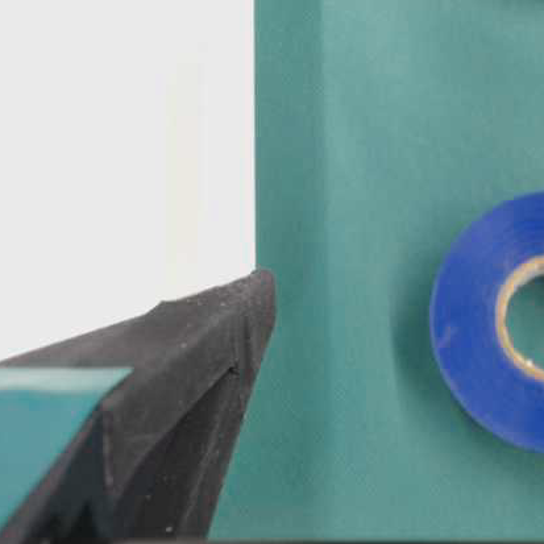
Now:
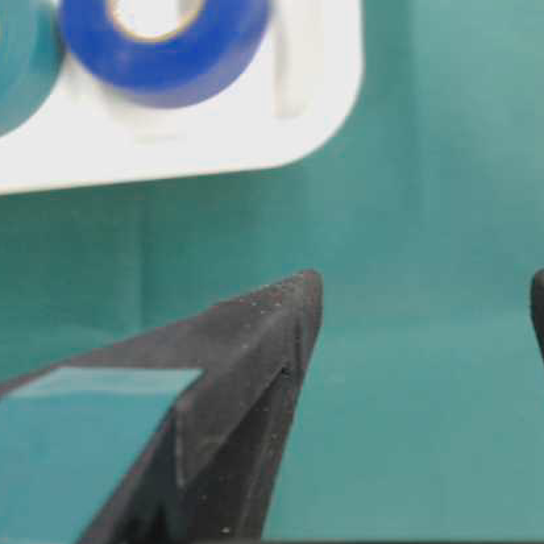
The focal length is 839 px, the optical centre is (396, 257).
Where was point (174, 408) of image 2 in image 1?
on the gripper
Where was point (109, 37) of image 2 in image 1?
out of view
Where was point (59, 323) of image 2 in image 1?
out of view
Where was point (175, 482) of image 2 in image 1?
on the gripper
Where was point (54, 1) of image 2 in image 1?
out of view
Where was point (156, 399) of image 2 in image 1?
on the gripper
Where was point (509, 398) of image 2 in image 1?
out of view
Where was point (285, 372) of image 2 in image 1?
on the gripper
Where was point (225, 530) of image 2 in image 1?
on the gripper
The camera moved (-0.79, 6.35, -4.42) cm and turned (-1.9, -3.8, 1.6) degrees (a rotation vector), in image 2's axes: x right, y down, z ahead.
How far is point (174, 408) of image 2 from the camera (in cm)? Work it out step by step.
Same point in image 1: it moves with the camera, so can't triangulate
Depth ≈ 9.4 cm
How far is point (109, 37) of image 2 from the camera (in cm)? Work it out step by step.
Same point in image 1: out of view, so can't triangulate
Depth ≈ 30.6 cm
